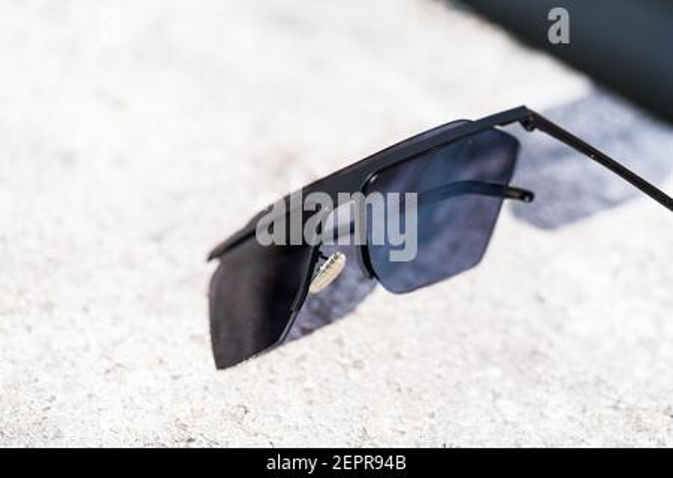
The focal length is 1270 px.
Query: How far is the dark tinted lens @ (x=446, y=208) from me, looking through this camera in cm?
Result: approx. 39.7 cm
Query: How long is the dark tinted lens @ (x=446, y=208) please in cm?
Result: approx. 6.0 cm
